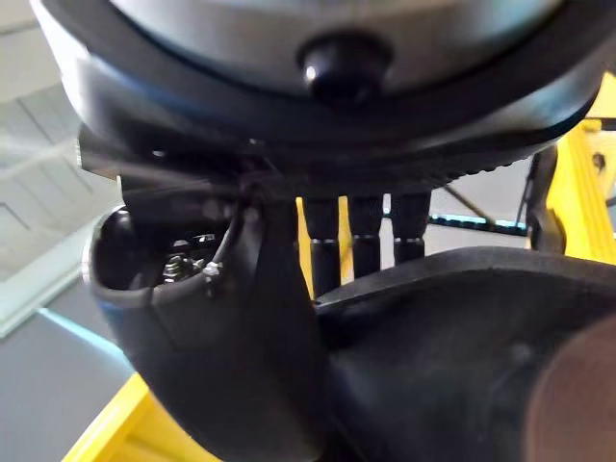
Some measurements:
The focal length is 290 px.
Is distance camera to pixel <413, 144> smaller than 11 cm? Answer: yes
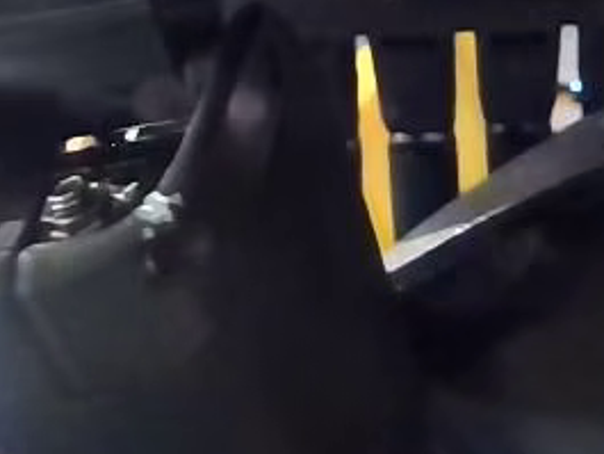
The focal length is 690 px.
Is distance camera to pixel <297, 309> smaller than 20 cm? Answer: yes
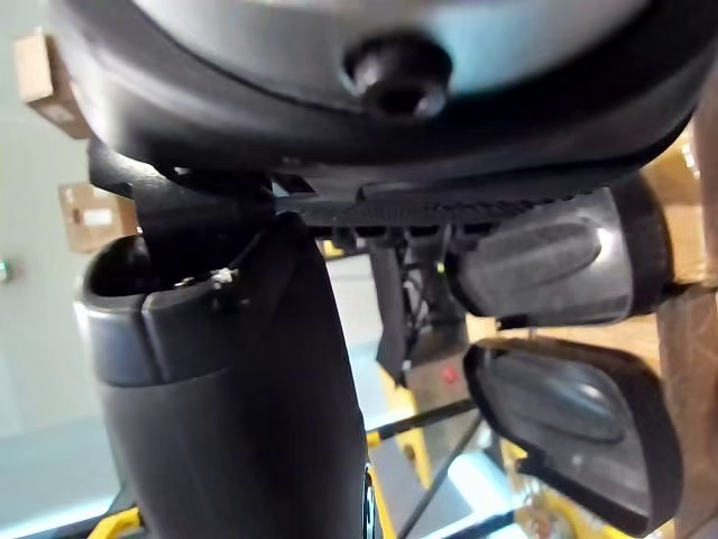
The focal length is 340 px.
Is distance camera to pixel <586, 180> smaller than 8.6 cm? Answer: yes
